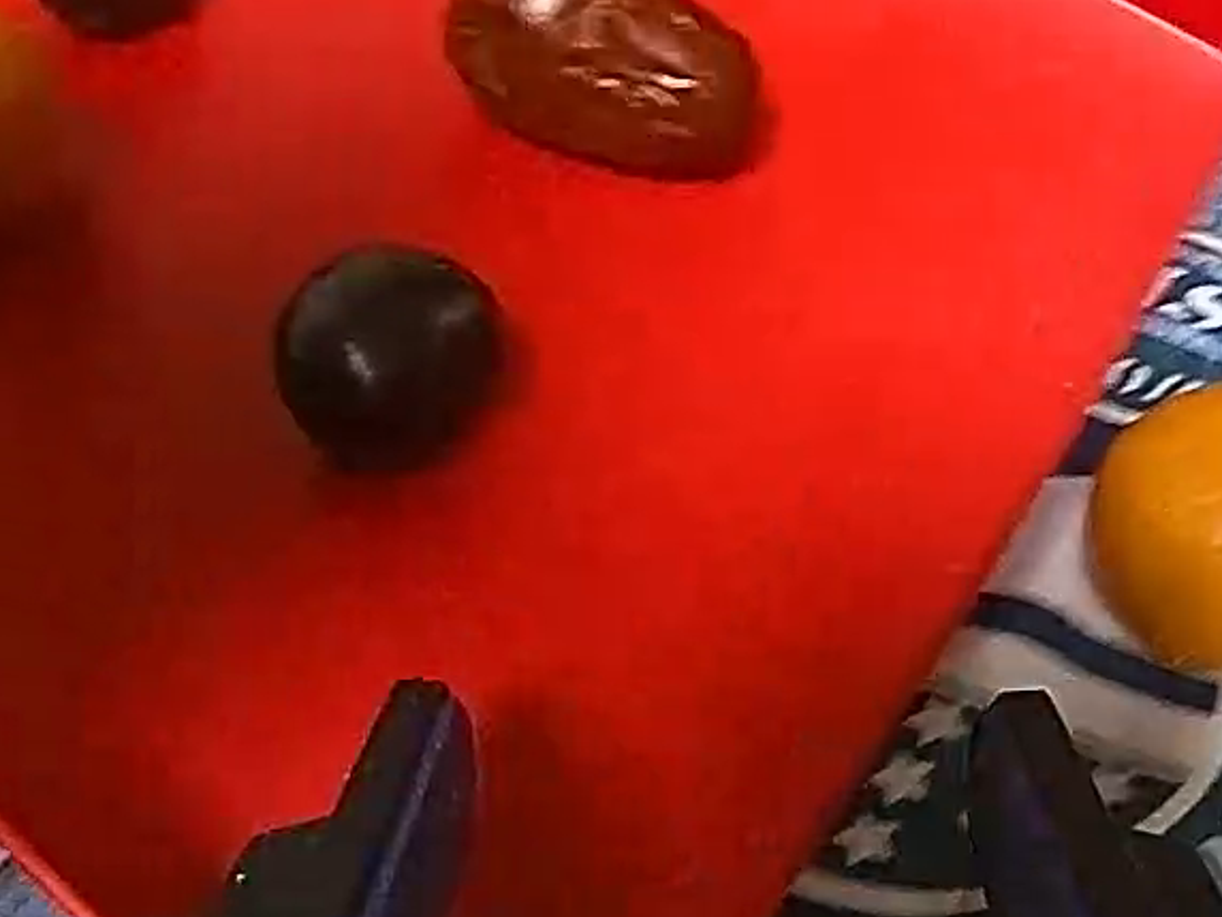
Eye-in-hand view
Seen through the back of a slide of this image, which side holds the red tray seen at (795, 392), left or right?
Answer: left
Suppose the image is mirrored across its vertical midline. Is the dark round fruit seen at (392, 343) then right or left of centre?
Answer: right
Would placing the red tray seen at (795, 392) require more free space than placing the dark round fruit seen at (392, 343)?
Answer: yes
